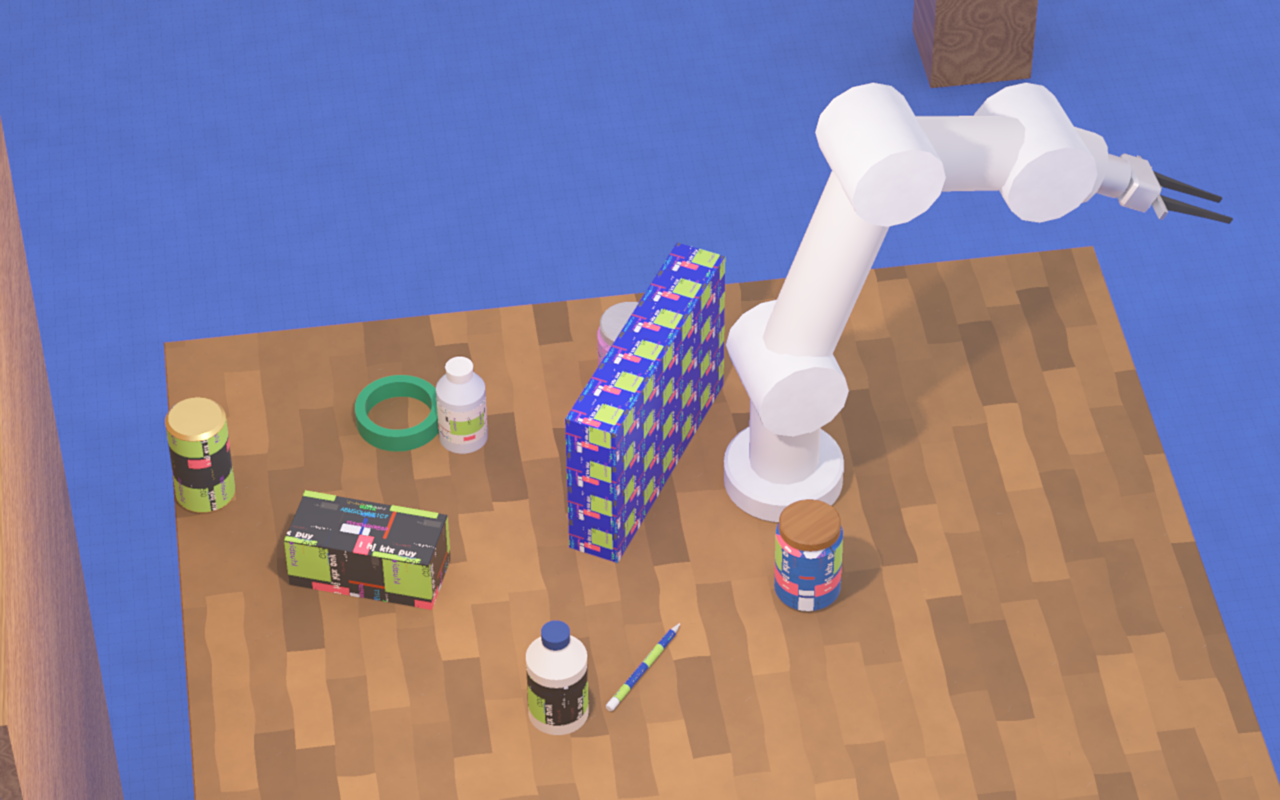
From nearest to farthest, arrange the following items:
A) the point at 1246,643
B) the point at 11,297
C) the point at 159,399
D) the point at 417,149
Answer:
the point at 11,297, the point at 1246,643, the point at 159,399, the point at 417,149

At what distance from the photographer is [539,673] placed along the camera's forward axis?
11.683 ft

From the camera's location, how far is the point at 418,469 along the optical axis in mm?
3891

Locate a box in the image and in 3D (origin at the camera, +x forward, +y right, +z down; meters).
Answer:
(645, 402), at (3.713, 0.006, 0.003)

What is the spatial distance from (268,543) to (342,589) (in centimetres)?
11.5

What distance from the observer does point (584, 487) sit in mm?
3725

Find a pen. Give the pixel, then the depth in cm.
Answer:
(642, 668), 367.3 cm

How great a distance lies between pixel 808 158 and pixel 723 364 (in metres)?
1.761

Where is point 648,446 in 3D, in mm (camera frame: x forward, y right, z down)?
(3770, 9, 50)

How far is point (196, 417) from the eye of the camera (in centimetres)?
378.0

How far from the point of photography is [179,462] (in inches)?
149.32

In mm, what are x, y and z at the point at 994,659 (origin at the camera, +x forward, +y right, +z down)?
(3689, 376, 275)

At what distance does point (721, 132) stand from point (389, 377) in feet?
6.084

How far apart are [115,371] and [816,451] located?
1819mm

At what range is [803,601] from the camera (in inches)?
146.50

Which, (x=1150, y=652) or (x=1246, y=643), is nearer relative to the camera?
(x=1150, y=652)

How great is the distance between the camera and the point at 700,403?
3913 millimetres

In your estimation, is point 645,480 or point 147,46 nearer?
point 645,480

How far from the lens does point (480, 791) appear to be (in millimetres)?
3569
